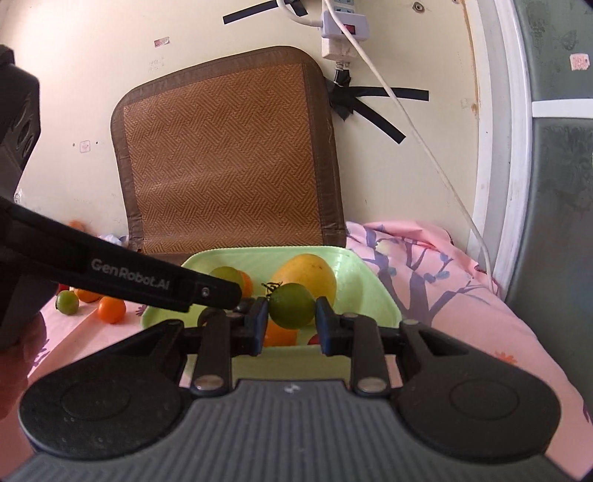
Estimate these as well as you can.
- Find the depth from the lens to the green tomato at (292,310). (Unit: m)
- approx. 0.134 m
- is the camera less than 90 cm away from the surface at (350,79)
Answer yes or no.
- yes
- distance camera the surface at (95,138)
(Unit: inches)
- approx. 17.1 in
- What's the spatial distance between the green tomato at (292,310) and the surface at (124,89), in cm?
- approx. 52.1 cm
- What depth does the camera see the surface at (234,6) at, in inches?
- approx. 13.7 in
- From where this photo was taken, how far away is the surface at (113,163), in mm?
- approx. 449 mm
